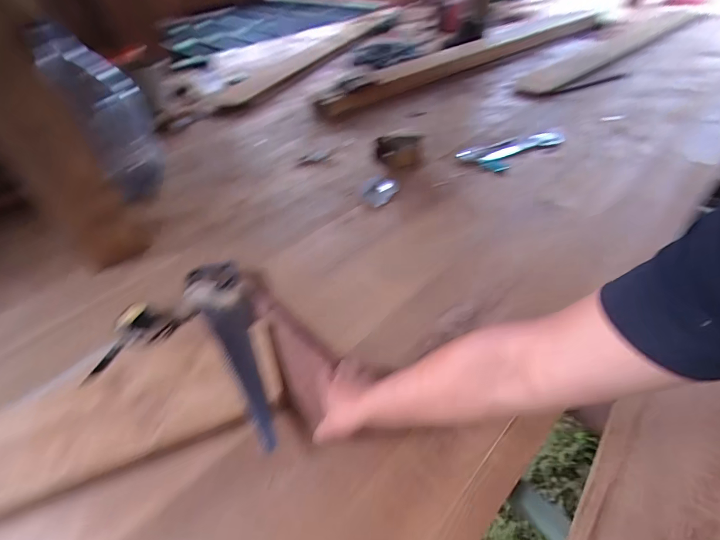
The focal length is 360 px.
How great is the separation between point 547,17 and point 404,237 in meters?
1.77

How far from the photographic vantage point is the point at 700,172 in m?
1.05

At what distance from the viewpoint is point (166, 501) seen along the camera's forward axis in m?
0.53

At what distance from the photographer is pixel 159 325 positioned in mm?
761

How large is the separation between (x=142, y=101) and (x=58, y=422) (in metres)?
0.84

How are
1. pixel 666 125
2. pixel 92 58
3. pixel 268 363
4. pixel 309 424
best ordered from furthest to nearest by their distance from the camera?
pixel 666 125 > pixel 92 58 > pixel 268 363 > pixel 309 424

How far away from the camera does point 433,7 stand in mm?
2167

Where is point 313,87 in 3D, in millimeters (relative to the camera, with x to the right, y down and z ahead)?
(-227, -877, 1748)

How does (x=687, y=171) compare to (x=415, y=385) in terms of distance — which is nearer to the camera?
(x=415, y=385)

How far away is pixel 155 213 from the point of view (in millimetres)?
1032

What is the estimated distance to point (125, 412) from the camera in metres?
0.60

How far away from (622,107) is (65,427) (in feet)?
5.95

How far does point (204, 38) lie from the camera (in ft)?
7.77

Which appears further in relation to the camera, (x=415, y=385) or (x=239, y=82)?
(x=239, y=82)

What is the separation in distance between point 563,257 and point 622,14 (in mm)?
1915

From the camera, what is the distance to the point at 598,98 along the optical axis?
1.39 metres

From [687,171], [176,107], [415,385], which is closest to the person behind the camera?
[415,385]

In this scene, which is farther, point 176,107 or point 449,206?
point 176,107

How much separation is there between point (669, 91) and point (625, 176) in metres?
0.69

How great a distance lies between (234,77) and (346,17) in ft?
3.31

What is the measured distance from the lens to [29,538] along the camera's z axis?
1.639 ft

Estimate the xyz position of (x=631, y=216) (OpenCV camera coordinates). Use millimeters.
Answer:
(688, -136, 925)

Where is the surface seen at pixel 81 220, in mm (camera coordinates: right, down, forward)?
(-668, -118, 871)
